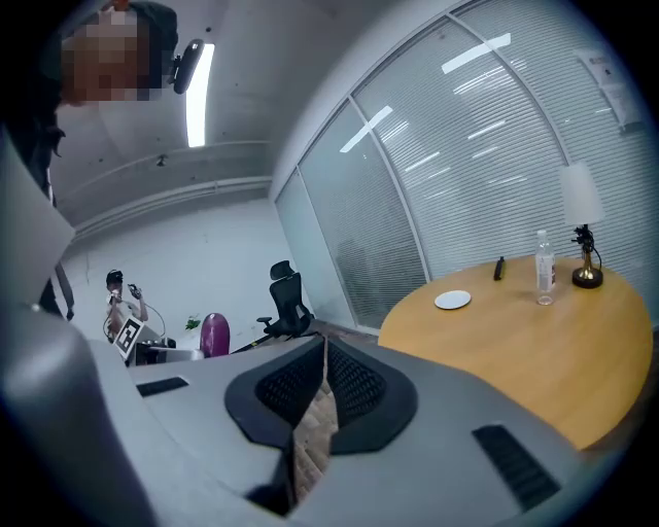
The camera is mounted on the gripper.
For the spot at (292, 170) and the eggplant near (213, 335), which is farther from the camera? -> the spot at (292, 170)
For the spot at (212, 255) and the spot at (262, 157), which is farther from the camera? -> the spot at (262, 157)
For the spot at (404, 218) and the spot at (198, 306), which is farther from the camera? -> the spot at (198, 306)
